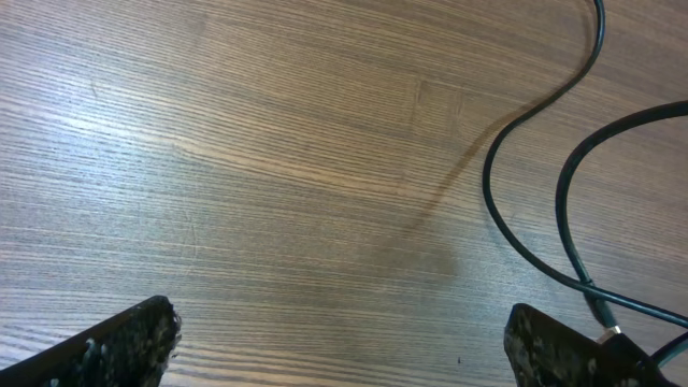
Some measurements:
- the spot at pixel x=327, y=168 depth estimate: 0.254 meters
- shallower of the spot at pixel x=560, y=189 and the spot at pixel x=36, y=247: the spot at pixel x=36, y=247
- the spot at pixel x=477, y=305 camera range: 0.279 meters
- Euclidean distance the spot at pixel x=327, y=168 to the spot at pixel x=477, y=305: 0.163 meters
